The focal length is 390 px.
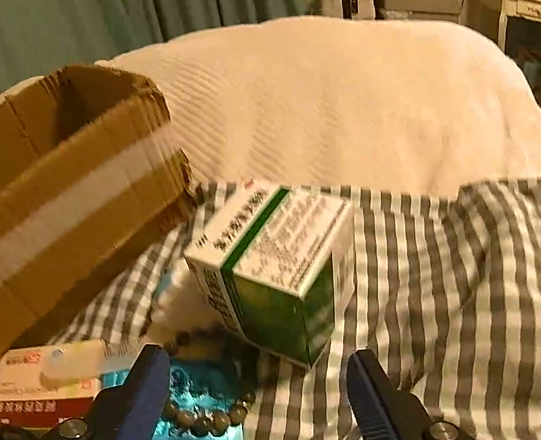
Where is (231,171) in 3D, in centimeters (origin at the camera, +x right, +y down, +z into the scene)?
(-4.1, -5.2, 41.0)

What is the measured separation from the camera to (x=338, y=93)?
477 mm

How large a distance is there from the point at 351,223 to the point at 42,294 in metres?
0.24

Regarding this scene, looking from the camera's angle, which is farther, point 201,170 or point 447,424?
point 201,170

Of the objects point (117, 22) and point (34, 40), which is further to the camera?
point (117, 22)

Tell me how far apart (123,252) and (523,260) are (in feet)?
1.04

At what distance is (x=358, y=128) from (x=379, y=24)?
310mm

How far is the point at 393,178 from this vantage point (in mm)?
383

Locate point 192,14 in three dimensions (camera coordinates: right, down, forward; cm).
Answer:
(-49.3, -134.4, 222.2)

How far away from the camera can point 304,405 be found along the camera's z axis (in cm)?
23.5

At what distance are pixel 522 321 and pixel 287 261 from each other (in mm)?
144

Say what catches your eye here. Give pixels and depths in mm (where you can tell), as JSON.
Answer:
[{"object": "white blanket", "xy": [354, 98], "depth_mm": 470}, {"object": "cardboard box", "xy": [10, 236], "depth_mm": 231}, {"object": "bead bracelet", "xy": [207, 414]}, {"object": "checked cloth", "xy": [510, 336], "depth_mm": 184}]

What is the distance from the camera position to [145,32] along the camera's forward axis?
219.6 cm

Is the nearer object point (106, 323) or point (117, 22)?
point (106, 323)

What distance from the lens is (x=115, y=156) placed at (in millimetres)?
283

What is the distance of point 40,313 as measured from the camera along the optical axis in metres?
0.27

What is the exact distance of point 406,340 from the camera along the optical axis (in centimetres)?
24.4

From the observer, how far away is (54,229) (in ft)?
0.85
